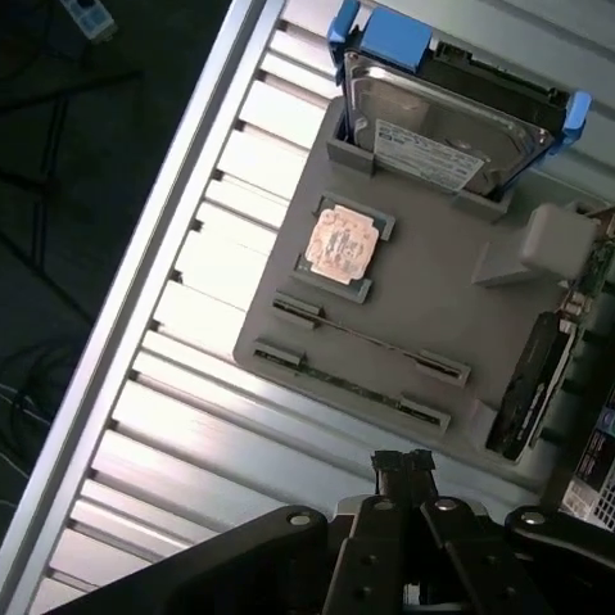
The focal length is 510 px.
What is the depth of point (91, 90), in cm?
116.3
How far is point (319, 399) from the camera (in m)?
0.37
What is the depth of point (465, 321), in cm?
36.3
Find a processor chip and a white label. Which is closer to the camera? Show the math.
Processor chip: pixel (343, 242), depth ≈ 34.8 cm
White label: pixel (399, 149), depth ≈ 29.9 cm
Compare the depths: 29.9 < 34.8
Answer: white label
